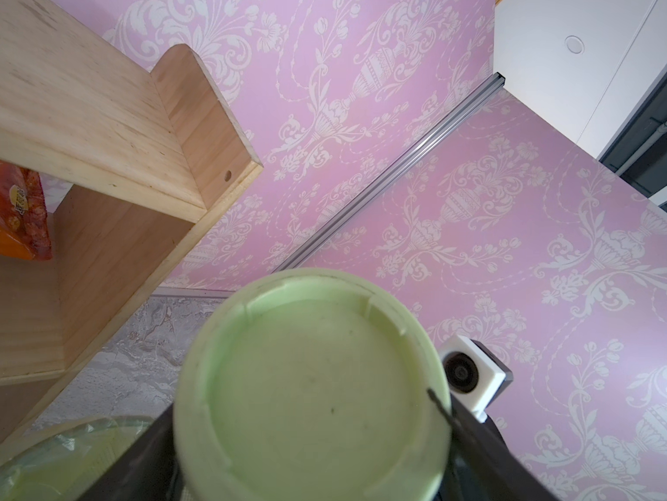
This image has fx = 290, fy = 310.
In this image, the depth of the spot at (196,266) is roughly 73.4 centimetres.
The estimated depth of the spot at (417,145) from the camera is 85.8 centimetres.
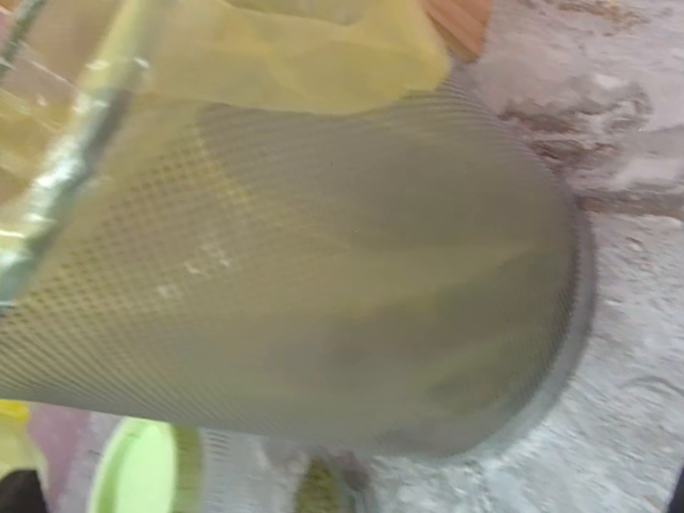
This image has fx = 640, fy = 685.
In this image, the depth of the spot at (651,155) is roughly 33.7 centimetres.
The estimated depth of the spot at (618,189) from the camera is 34.6 centimetres.
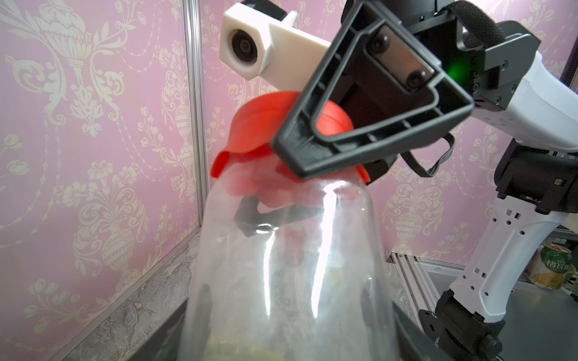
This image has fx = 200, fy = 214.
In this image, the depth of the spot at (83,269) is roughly 43.8 centimetres.
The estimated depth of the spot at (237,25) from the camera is 13.1 centimetres.
